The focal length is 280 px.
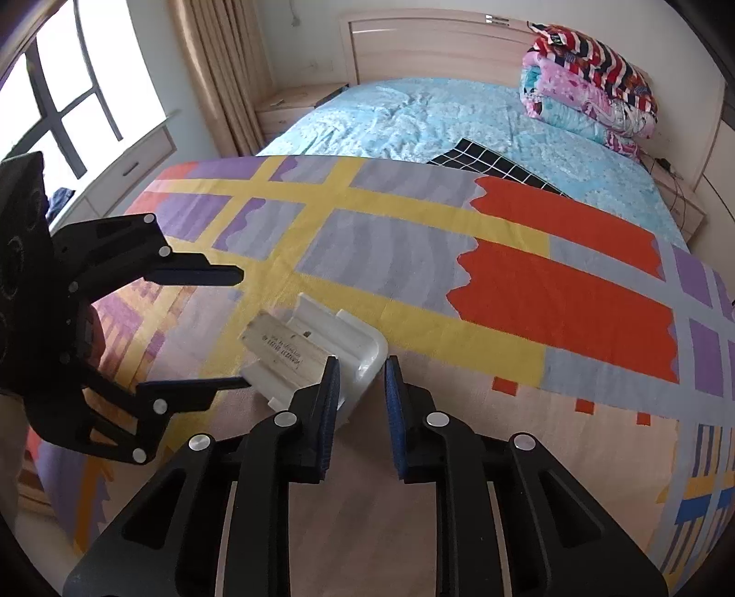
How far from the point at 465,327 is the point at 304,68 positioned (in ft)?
6.790

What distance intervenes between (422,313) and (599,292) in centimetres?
12.2

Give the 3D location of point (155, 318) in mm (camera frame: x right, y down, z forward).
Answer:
(-167, 15, 176)

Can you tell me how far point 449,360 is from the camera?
135 millimetres

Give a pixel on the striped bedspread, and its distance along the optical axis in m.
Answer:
[505, 299], 0.147 m

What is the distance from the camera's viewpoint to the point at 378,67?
1269 millimetres

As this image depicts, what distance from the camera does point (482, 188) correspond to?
197mm

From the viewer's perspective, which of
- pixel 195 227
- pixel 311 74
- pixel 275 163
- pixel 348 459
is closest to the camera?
pixel 348 459

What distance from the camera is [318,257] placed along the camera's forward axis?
0.181 m

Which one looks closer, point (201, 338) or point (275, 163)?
point (201, 338)

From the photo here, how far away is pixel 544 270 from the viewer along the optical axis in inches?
6.02

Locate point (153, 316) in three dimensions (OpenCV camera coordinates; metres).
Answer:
(-0.170, 0.013, 0.177)

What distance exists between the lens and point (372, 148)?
2.485ft

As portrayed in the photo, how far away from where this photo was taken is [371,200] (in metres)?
0.203

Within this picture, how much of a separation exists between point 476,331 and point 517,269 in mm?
52

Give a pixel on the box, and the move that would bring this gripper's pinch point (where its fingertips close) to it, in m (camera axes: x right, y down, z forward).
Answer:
[285,353], offset (-0.042, -0.009, 0.006)

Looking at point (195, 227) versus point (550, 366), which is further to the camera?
point (195, 227)

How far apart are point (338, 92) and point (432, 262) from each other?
1734 millimetres

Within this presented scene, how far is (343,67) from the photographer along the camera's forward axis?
1342 mm

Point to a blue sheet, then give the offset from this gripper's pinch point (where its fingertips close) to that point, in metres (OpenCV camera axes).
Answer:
(437, 120), offset (0.254, -0.692, 0.729)
